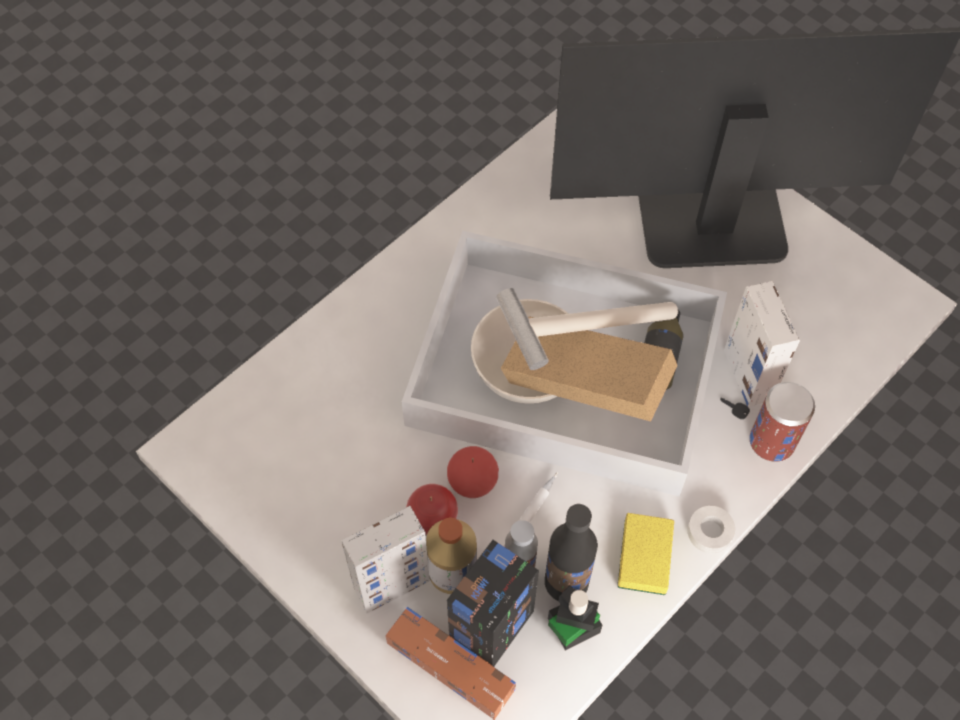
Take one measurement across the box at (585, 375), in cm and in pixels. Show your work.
True size ≈ 9.7 cm
Edge pixels: (579, 401), (597, 333)
Size in the image = sqrt((597 - 579)^2 + (401 - 333)^2) = 70 px
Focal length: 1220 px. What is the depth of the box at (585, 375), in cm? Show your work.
Depth = focal length * true size / size in the image = 1220 * 9.7 / 70 = 169.1 cm
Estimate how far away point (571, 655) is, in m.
1.590
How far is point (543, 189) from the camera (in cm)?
196.2
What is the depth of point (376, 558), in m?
1.474
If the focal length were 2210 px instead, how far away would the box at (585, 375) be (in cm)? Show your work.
Depth = focal length * true size / size in the image = 2210 * 9.7 / 70 = 306.2 cm
